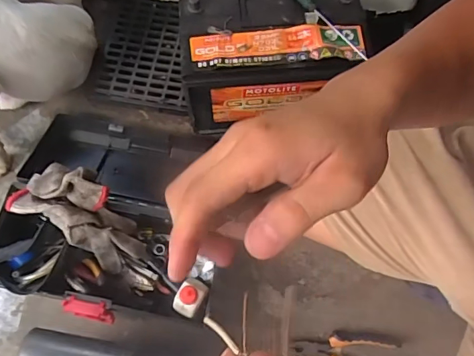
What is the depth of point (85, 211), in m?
0.646
